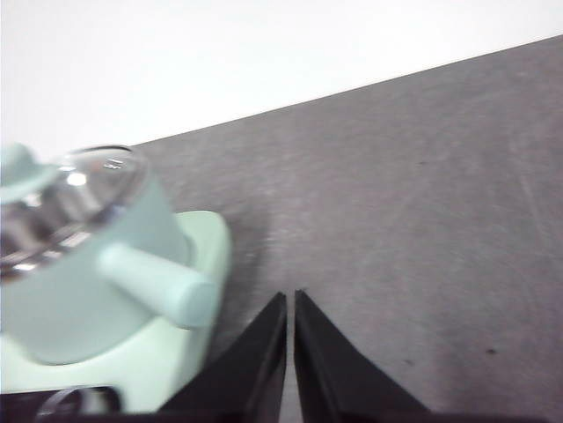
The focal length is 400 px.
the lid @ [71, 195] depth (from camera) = 0.29 m
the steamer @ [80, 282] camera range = 0.25 m
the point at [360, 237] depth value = 0.38 m
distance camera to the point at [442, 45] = 0.65 m
